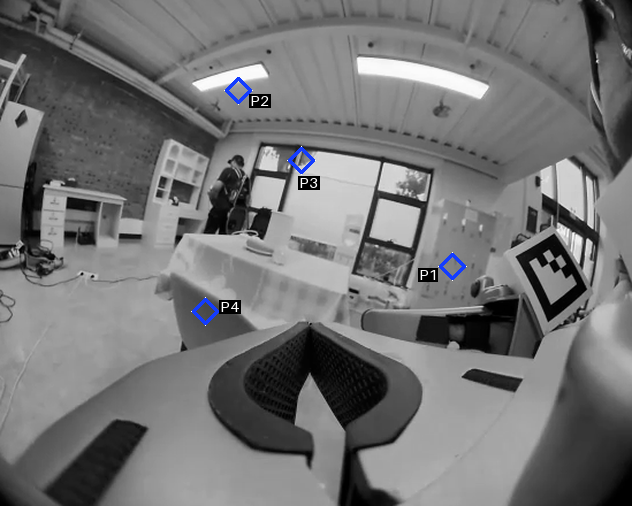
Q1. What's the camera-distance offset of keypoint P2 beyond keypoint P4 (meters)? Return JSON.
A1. {"answer_m": 1.63}

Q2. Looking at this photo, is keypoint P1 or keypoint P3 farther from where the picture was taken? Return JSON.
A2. {"answer": "keypoint P3"}

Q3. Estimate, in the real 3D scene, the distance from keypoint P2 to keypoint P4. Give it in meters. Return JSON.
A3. {"answer_m": 3.35}

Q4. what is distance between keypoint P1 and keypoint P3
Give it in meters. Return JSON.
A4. {"answer_m": 3.20}

